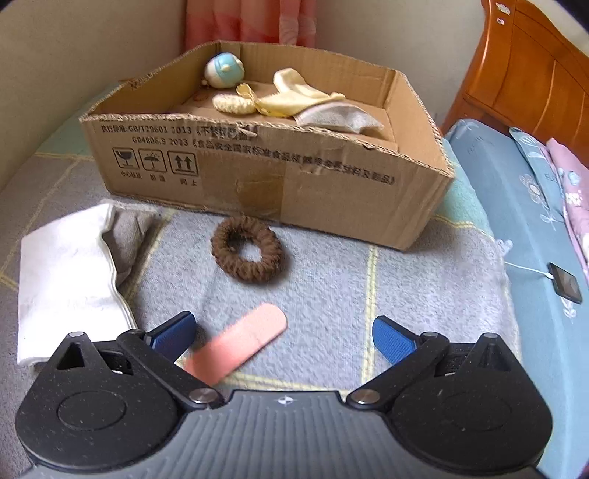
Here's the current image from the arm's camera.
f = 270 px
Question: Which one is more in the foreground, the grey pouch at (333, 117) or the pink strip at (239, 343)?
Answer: the pink strip

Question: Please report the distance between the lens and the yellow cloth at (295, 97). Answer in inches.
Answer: 9.9in

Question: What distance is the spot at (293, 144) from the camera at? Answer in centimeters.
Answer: 13.8cm

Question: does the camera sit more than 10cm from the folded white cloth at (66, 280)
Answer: yes

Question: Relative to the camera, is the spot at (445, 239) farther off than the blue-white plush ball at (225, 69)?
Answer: no

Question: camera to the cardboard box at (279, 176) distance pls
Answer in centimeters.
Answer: 15.8cm

